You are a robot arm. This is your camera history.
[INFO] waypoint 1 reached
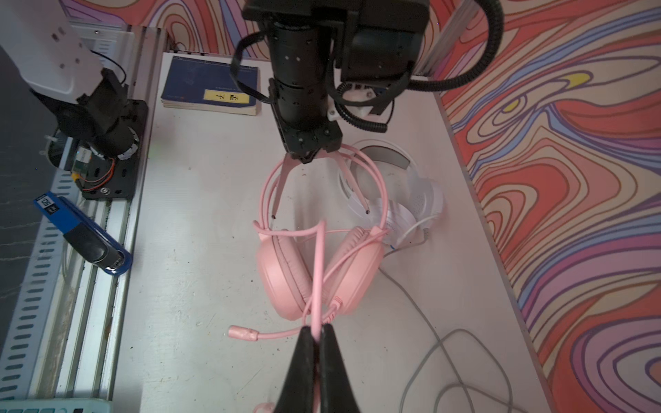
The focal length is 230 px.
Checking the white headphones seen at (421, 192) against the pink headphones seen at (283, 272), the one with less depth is the pink headphones.
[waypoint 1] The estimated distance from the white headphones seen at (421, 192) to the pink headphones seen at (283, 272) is 331 mm.
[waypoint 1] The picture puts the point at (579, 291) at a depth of 415 mm.
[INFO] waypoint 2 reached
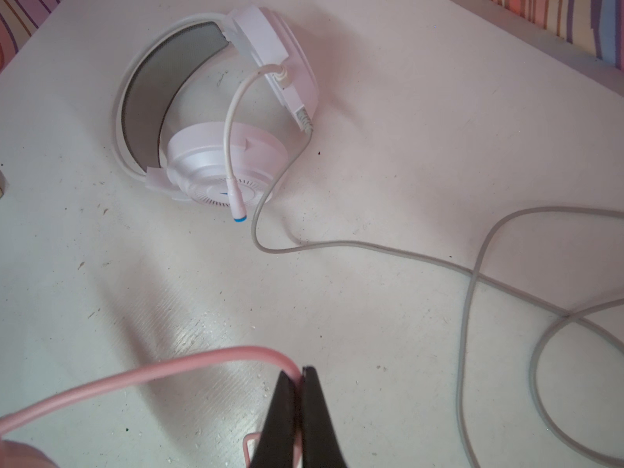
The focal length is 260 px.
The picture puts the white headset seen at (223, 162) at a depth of 181 mm.
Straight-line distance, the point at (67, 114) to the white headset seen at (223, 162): 321 mm.
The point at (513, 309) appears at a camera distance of 222 mm.
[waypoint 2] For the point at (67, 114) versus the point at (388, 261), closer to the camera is the point at (388, 261).
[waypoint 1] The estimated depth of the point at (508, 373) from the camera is 430 mm.
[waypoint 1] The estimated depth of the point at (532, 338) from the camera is 483 mm.
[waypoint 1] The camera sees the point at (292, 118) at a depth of 253 mm.
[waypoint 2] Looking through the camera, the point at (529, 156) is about 240 mm away.
